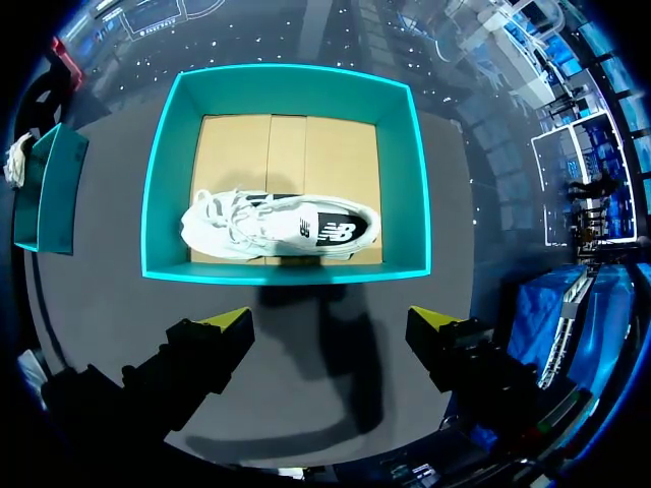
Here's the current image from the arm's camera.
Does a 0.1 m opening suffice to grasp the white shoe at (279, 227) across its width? Yes.
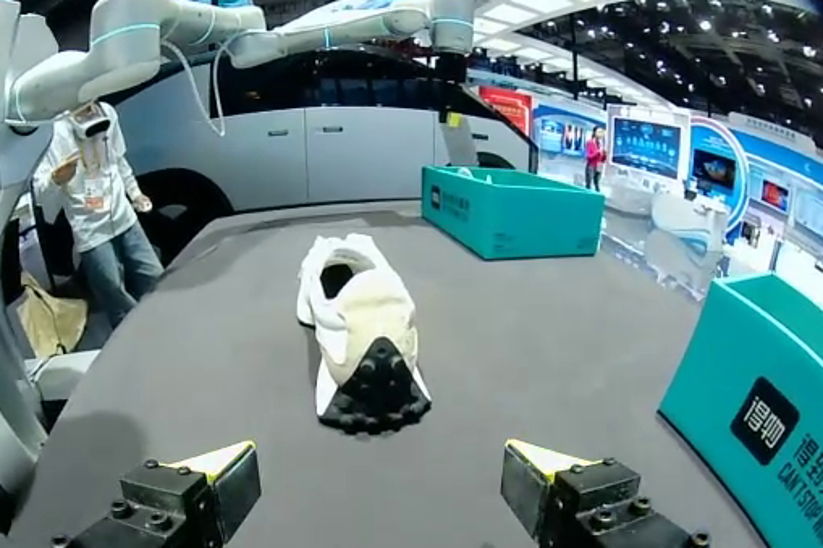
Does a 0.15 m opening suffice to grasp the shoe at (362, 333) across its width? Yes.
